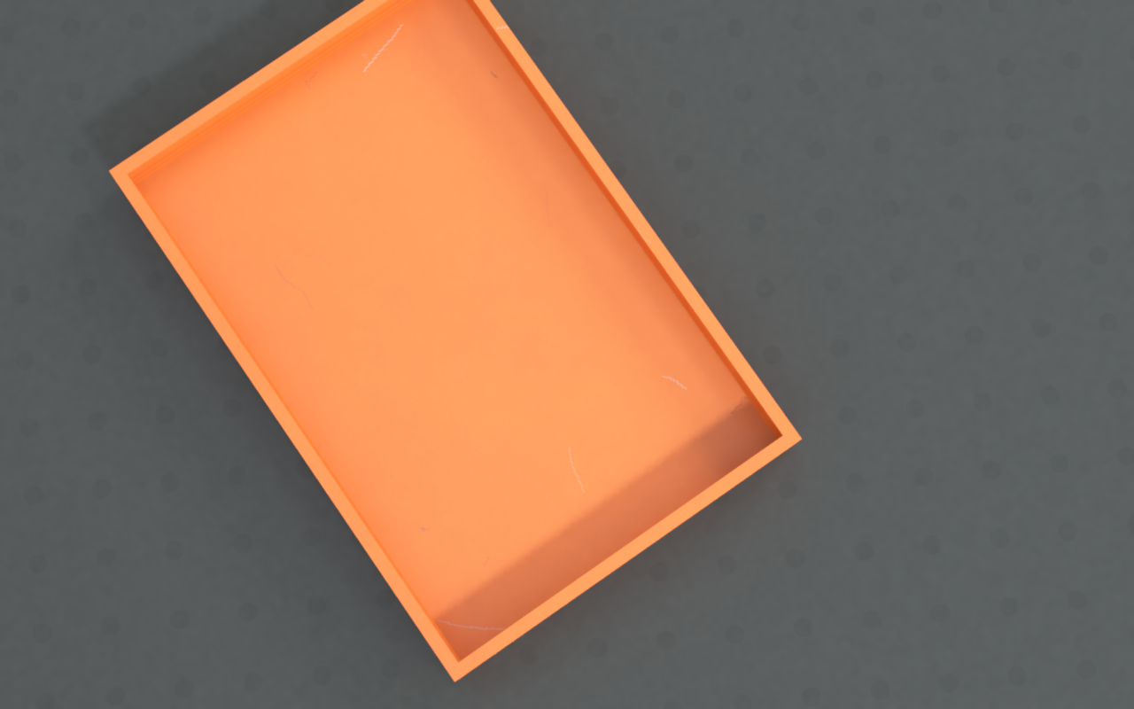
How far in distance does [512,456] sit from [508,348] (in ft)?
0.061

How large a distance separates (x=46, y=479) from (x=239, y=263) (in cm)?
4.9

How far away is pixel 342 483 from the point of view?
1.062 ft

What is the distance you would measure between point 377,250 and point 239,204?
0.025 m

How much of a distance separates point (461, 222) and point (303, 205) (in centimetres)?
2.7

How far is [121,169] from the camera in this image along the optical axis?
0.323 meters

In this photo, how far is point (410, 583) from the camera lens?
1.054 ft

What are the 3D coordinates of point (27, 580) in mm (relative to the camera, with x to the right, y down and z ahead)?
(-91, 38, 325)

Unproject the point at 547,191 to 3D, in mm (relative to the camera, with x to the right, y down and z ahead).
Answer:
(-3, -28, 330)

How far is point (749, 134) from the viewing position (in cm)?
33.4

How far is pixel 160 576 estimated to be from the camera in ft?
1.065

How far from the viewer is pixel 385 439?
325 millimetres

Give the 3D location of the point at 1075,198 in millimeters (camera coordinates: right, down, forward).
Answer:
(88, -27, 333)

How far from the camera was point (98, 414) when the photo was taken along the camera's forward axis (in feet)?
1.077

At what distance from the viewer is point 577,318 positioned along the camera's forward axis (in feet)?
1.073

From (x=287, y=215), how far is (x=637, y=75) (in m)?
0.066

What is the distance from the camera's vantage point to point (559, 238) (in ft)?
1.079
